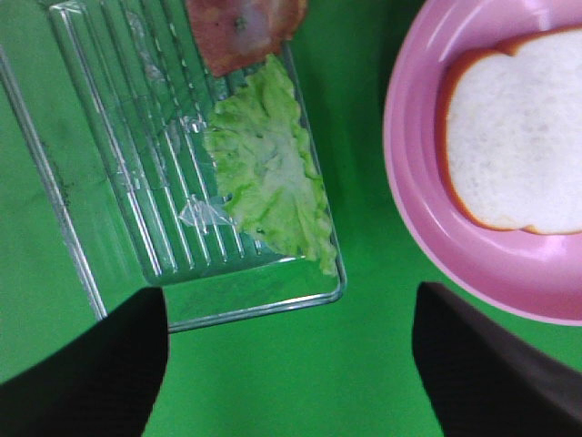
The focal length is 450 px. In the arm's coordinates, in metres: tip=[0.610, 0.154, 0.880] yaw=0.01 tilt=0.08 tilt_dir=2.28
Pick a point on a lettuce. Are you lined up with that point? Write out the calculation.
Lettuce: at (257, 143)
Where the gripper would land: (297, 180)
Offset right in the image ≈ -0.024 m
Offset up in the image ≈ 0.019 m
Image right, in the arm's axes = (cos(yaw), sin(yaw)) = (cos(0.01), sin(0.01)) = (1.000, 0.010)
Image up, in the arm's axes = (-sin(yaw), cos(yaw)) = (-0.010, 1.000)
Move = offset right × image right + offset up × image up = -0.024 × (1.000, 0.010) + 0.019 × (-0.010, 1.000) = (-0.024, 0.019) m
New position = tip + move = (0.610, 0.154) + (-0.024, 0.019) = (0.586, 0.173) m
Length of the move = √((-0.024)² + 0.019²) = 0.031 m
Lined up (within 0.02 m)? 0.031 ≥ 0.02, so no
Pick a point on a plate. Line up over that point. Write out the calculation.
Plate: at (522, 272)
Where the gripper would land: (297, 180)
Offset right in the image ≈ 0.127 m
Offset up in the image ≈ -0.044 m
Image right, in the arm's axes = (cos(yaw), sin(yaw)) = (cos(0.01), sin(0.01)) = (1.000, 0.010)
Image up, in the arm's axes = (-sin(yaw), cos(yaw)) = (-0.010, 1.000)
Move = offset right × image right + offset up × image up = 0.127 × (1.000, 0.010) + (-0.044) × (-0.010, 1.000) = (0.127, -0.043) m
New position = tip + move = (0.610, 0.154) + (0.127, -0.043) = (0.737, 0.111) m
Length of the move = √(0.127² + (-0.043)²) = 0.134 m
Lined up before the move (within 0.02 m)? 0.134 ≥ 0.02, so no
